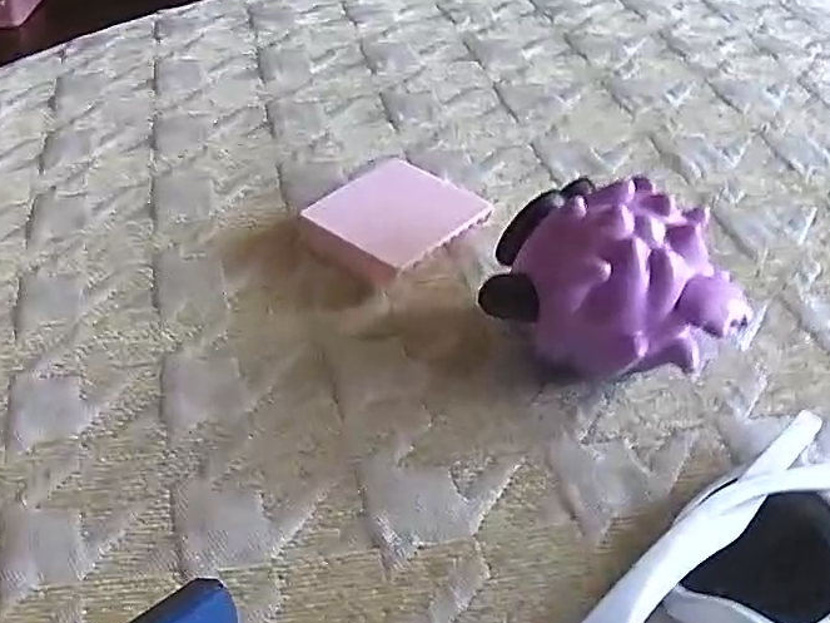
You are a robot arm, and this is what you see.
Query: What's the minimum gripper opening that fits around the purple spiky toy?
Result: Side to side, the width of the purple spiky toy is about 5 centimetres.
Query: From the camera, how far is the purple spiky toy?
Result: By my estimate, the purple spiky toy is 21 centimetres from the camera.
